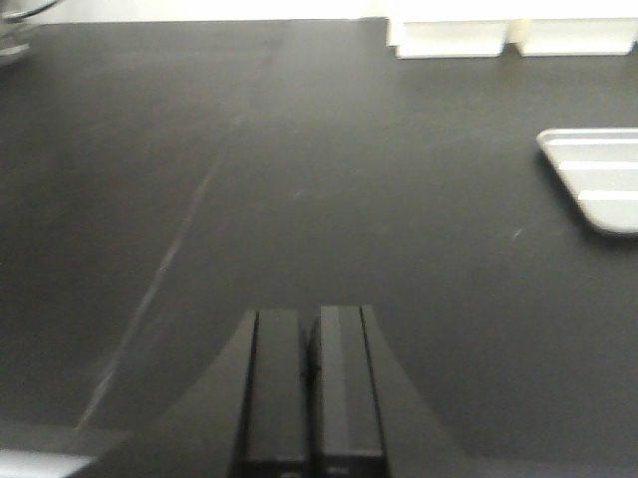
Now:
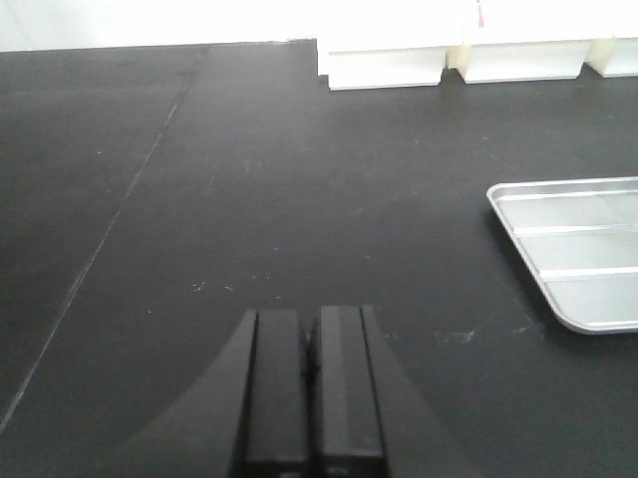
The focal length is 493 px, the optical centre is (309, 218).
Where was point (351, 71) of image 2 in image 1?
[420, 41]
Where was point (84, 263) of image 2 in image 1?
[205, 174]
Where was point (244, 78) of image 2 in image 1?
[322, 47]
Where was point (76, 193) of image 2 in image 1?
[191, 128]
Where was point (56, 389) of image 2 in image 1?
[198, 249]
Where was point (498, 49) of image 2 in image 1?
[557, 24]
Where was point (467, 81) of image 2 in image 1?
[524, 54]
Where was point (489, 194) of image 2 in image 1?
[540, 137]
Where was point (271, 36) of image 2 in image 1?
[345, 14]
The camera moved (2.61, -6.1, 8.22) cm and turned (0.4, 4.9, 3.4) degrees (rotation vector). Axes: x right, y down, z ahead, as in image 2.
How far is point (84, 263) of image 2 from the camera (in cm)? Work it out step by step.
Match in image 1: (205, 174)
Lens distortion: small
Without the rotation = (205, 174) rotated by (-0.4, -4.9, -3.4) degrees = (158, 184)
Shift in y = 184 − 263 = -79 px
Pixels from centre = 184 − 218 = -34 px
Depth = (focal length × move down − pixels from centre × move ahead) ÷ shift = (493 × (-6.1) − (-34) × 8.22) ÷ (-79) = (-3007.3 − (-279.48)) ÷ (-79) = -2727.82 ÷ (-79) = 34.5 cm
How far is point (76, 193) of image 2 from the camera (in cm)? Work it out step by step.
Match in image 1: (191, 128)
Lens distortion: small
Without the rotation = (191, 128) rotated by (-0.4, -4.9, -3.4) degrees = (140, 138)
Shift in x = 140 − 76 = 64 px
Pixels from centre = 140 − 309 = -169 px
Depth = (focal length × move right − pixels from centre × move ahead) ÷ shift = (493 × 2.61 − (-169) × 8.22) ÷ 64 = (1286.73 − (-1389.18)) ÷ 64 = 2675.91 ÷ 64 = 41.8 cm
